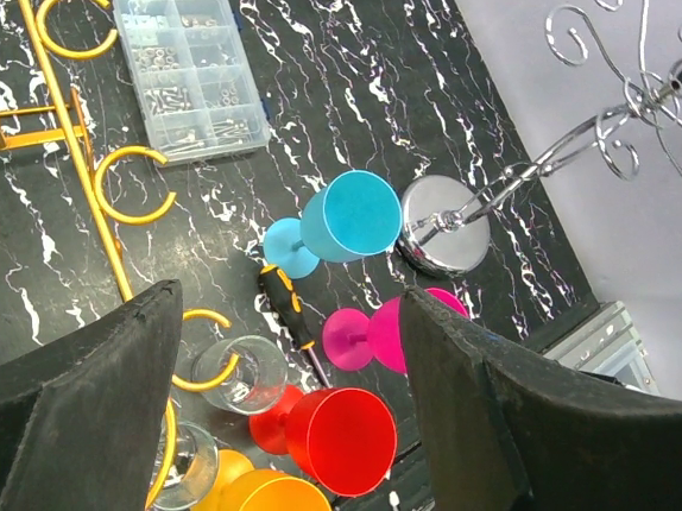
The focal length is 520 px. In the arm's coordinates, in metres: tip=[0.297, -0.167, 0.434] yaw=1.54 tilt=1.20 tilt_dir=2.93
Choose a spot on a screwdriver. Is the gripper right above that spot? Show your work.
Screwdriver: pixel (275, 284)
Spot straight below the gripper: (116, 354)
Gap right in the image: about 0.160 m
Gap up in the image: about 0.078 m
Image right, in the arm's axes = (cos(yaw), sin(yaw)) = (cos(1.54), sin(1.54)) = (0.031, 1.000)
Image up, in the arm's axes = (-sin(yaw), cos(yaw)) = (-1.000, 0.031)
Move = gap right * image right + gap up * image up = 0.160 * (0.031, 1.000) + 0.078 * (-1.000, 0.031) = (-0.073, 0.162) m
Goal = tip + move = (0.297, -0.167) + (-0.073, 0.162) = (0.224, -0.005) m
Distance to move = sqrt((-0.073)^2 + 0.162^2) = 0.178 m
Lined up (within 0.02 m)? 0.178 >= 0.02, so no
